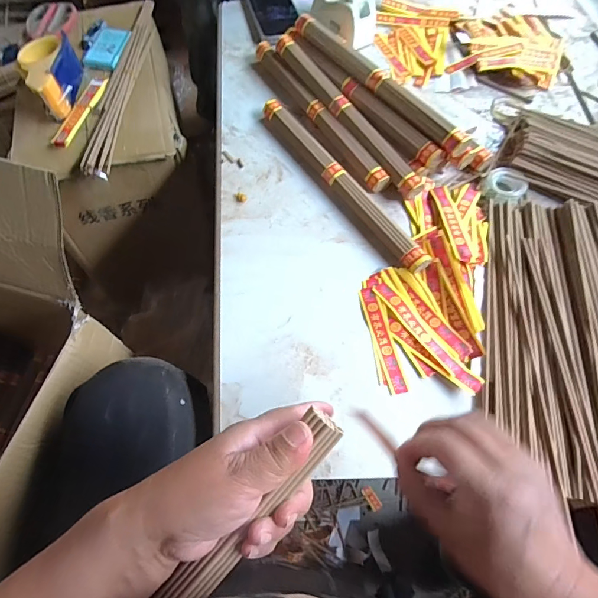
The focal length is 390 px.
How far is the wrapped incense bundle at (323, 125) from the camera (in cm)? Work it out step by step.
Edges: (256, 48), (383, 189)
Physical size ≈ 26.9 cm
Apparent size = √((383 - 256)² + (189 - 48)²) = 190 px
Distance from the camera = focal length × physical size / apparent size = 390 × 26.9 / 190 = 55.2 cm
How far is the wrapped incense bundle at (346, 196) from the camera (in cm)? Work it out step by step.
Edges: (263, 106), (422, 271)
Physical size ≈ 29.5 cm
Apparent size = √((422 - 263)² + (271 - 106)²) = 229 px
Distance from the camera = focal length × physical size / apparent size = 390 × 29.5 / 229 = 50.2 cm
